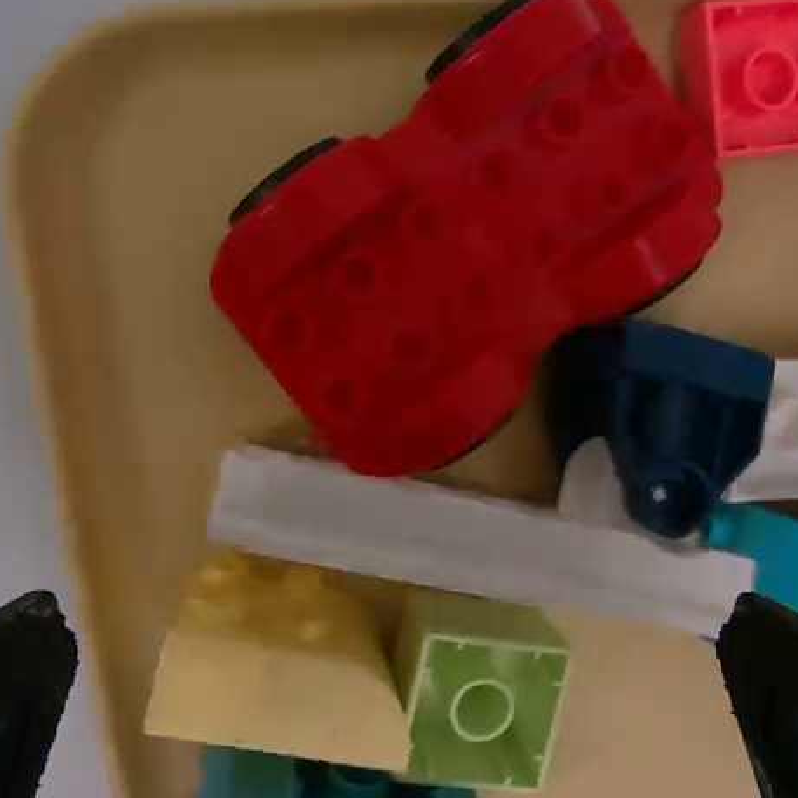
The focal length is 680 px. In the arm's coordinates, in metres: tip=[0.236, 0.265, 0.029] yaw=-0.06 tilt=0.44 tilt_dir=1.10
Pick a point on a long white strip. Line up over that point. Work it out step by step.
Long white strip: pixel (469, 544)
Spot straight below the gripper: (357, 557)
Gap right in the picture ≈ 0.022 m
Gap up in the picture ≈ 0.002 m
Picture right, in the arm's axes = (cos(yaw), sin(yaw)) = (cos(-0.06), sin(-0.06)) = (0.998, -0.060)
Picture up, in the arm's axes = (-sin(yaw), cos(yaw)) = (0.060, 0.998)
Move = gap right * picture right + gap up * picture up = 0.022 * (0.998, -0.060) + 0.002 * (0.060, 0.998) = (0.022, 0.001) m
Goal = tip + move = (0.236, 0.265) + (0.022, 0.001) = (0.258, 0.266) m
Distance to move = sqrt(0.022^2 + 0.001^2) = 0.022 m
Already lined up (within 0.02 m)? 0.022 >= 0.02, so no
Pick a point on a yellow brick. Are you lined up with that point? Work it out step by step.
Yellow brick: pixel (279, 668)
Spot straight below the gripper: (357, 557)
Gap right in the picture ≈ -0.015 m
Gap up in the picture ≈ -0.016 m
Picture right, in the arm's axes = (cos(yaw), sin(yaw)) = (cos(-0.06), sin(-0.06)) = (0.998, -0.060)
Picture up, in the arm's axes = (-sin(yaw), cos(yaw)) = (0.060, 0.998)
Move = gap right * picture right + gap up * picture up = -0.015 * (0.998, -0.060) + (-0.016) * (0.060, 0.998) = (-0.016, -0.015) m
Goal = tip + move = (0.236, 0.265) + (-0.016, -0.015) = (0.220, 0.250) m
Distance to move = sqrt((-0.016)^2 + (-0.015)^2) = 0.022 m
Lined up (within 0.02 m)? 0.022 >= 0.02, so no
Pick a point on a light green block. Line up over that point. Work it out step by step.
Light green block: pixel (483, 690)
Spot straight below the gripper: (357, 557)
Gap right in the picture ≈ 0.026 m
Gap up in the picture ≈ -0.030 m
Picture right, in the arm's axes = (cos(yaw), sin(yaw)) = (cos(-0.06), sin(-0.06)) = (0.998, -0.060)
Picture up, in the arm's axes = (-sin(yaw), cos(yaw)) = (0.060, 0.998)
Move = gap right * picture right + gap up * picture up = 0.026 * (0.998, -0.060) + (-0.030) * (0.060, 0.998) = (0.024, -0.032) m
Goal = tip + move = (0.236, 0.265) + (0.024, -0.032) = (0.260, 0.233) m
Distance to move = sqrt(0.024^2 + (-0.032)^2) = 0.040 m
Already lined up (within 0.02 m)? 0.040 >= 0.02, so no
